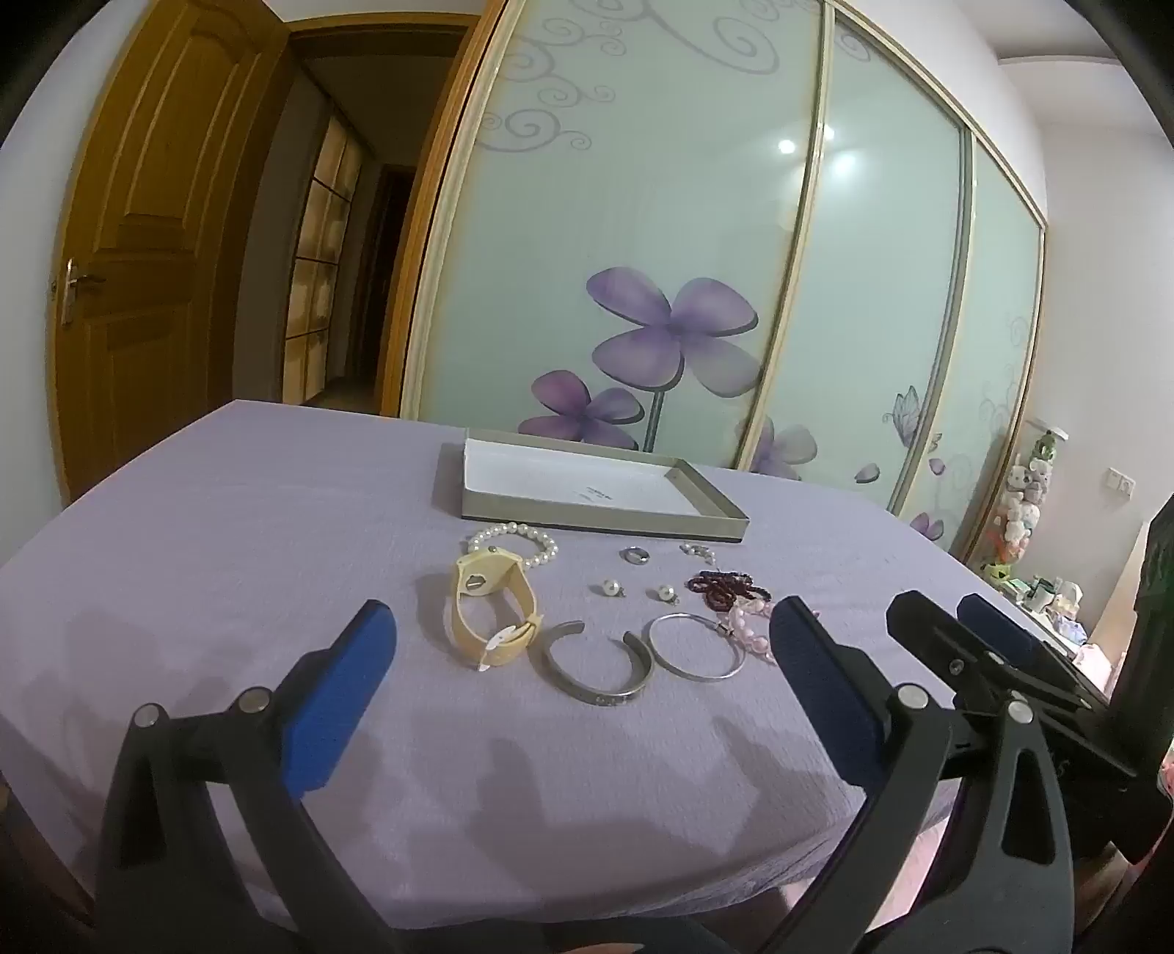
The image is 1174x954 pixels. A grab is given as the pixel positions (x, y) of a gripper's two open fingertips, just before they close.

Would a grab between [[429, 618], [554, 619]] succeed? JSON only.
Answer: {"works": true}

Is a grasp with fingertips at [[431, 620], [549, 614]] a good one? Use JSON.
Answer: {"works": true}

